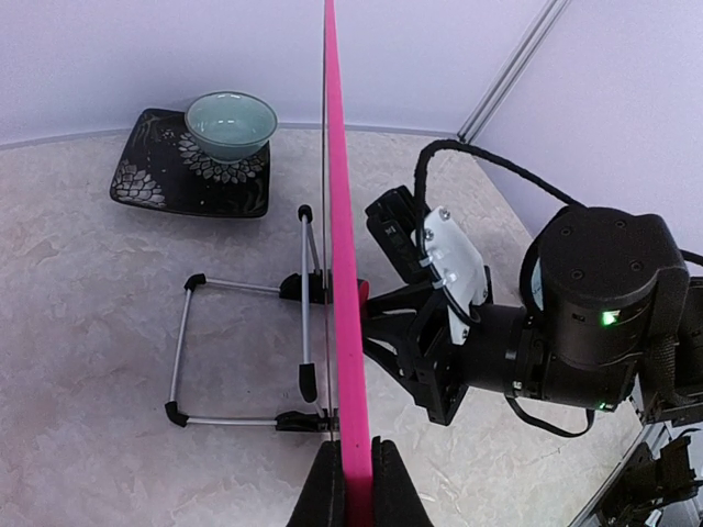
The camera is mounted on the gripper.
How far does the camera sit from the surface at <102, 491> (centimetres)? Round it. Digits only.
23
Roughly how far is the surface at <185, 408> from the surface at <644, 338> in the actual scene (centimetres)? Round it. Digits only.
34
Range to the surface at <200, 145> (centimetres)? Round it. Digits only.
43
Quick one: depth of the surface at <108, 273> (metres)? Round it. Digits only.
0.35
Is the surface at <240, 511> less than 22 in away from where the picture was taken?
Yep
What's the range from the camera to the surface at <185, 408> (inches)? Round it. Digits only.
12
